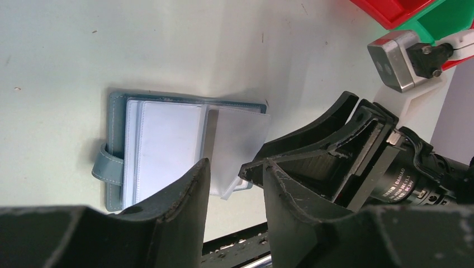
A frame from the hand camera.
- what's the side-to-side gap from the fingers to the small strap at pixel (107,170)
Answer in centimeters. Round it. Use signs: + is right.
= -10
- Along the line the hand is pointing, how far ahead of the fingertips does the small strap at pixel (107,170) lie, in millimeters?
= 15
